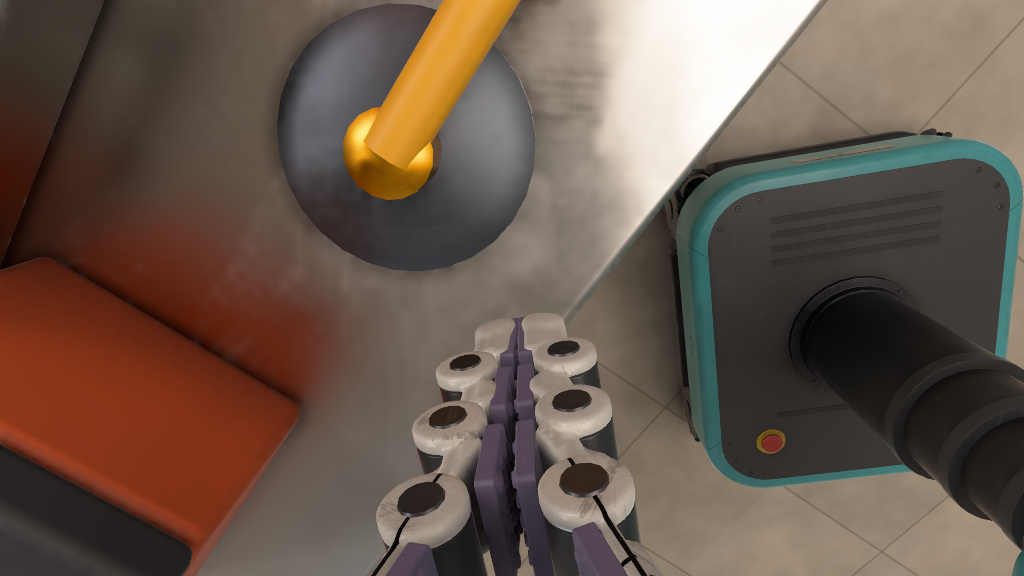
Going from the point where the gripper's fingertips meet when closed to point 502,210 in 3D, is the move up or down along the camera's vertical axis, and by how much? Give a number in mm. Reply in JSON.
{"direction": "up", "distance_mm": 51}

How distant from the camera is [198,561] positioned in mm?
202

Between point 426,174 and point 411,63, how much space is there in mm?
32

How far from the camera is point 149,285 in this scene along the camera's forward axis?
0.229 m

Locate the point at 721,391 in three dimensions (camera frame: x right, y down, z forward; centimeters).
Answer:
(34.3, 16.9, 92.1)

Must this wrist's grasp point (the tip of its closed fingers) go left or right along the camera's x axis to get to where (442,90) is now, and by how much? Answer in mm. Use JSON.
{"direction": "left", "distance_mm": 23}

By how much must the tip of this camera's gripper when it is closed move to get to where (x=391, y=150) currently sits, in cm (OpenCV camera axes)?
(-3.8, -6.4, 1.6)

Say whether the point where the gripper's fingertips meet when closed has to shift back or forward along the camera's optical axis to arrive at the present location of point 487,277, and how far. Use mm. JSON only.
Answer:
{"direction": "forward", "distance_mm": 74}

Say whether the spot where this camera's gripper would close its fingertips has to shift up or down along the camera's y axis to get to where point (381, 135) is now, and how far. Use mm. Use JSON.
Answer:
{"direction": "up", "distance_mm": 68}

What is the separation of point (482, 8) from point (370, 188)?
0.062 m

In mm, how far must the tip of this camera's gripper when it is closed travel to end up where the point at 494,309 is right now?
80

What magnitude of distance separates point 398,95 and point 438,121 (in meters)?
0.013

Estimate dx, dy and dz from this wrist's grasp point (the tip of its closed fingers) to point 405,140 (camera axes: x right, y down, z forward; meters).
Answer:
(-0.034, -0.067, 0.016)

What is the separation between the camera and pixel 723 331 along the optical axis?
887 mm

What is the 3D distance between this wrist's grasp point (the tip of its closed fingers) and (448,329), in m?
0.087

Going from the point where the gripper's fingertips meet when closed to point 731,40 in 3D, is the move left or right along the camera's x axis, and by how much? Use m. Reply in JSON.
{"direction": "right", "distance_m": 0.071}

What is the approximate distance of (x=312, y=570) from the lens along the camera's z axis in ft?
0.901

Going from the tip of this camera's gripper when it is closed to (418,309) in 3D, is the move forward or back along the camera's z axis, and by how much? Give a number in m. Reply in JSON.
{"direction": "forward", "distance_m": 0.080}

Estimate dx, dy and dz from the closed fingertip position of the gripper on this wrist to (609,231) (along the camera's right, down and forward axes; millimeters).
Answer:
(34, -45, 66)

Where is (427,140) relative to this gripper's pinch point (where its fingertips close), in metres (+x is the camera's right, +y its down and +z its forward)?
(-0.028, -0.068, 0.020)
